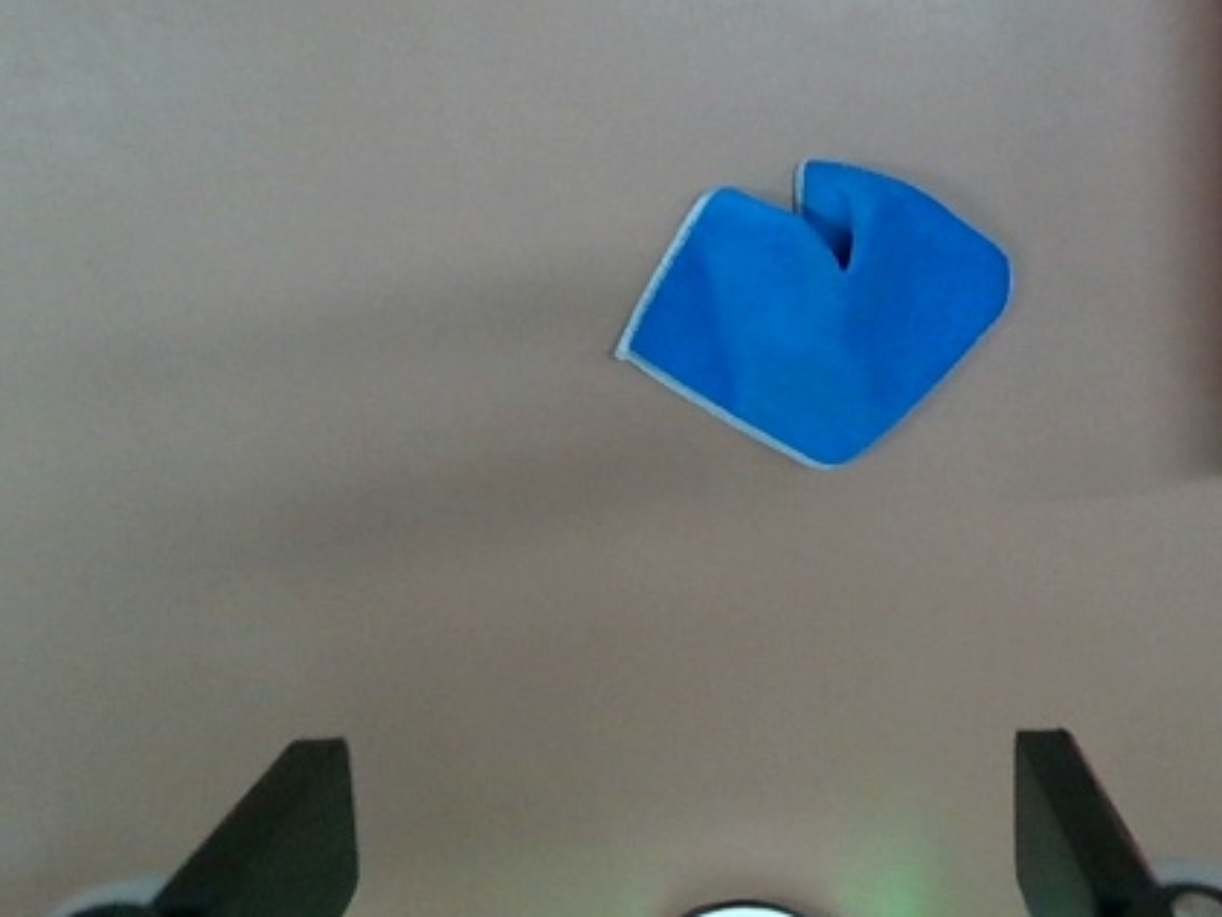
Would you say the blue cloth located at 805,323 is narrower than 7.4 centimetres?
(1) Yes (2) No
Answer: (2) No
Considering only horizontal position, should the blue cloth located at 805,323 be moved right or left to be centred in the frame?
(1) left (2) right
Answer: (1) left
